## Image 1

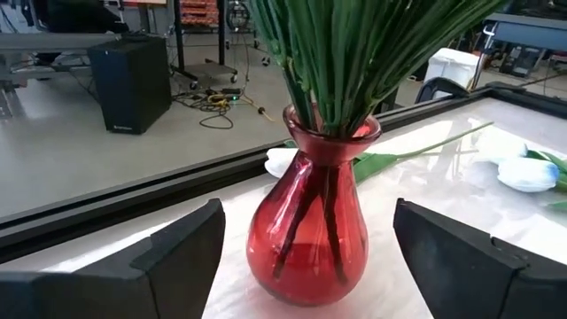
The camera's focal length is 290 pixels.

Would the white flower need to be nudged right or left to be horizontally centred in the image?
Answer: left
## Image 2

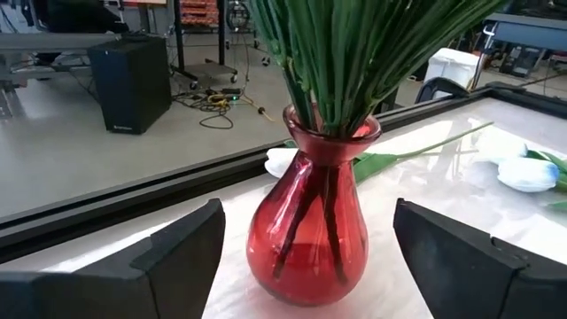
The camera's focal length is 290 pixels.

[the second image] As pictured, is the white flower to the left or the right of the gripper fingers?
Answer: right
